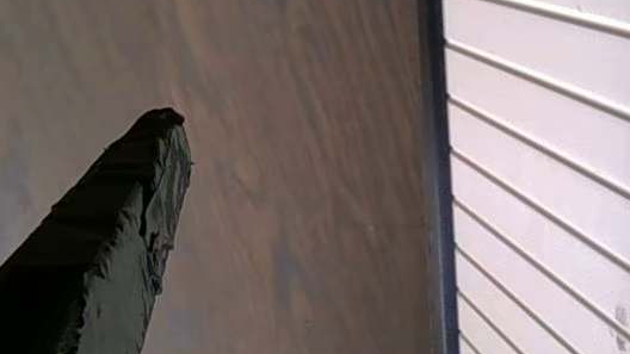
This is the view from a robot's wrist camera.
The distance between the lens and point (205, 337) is 43.3 cm.
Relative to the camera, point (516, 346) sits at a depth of 26.3 cm.
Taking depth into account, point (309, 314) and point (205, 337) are 5.9 cm apart.
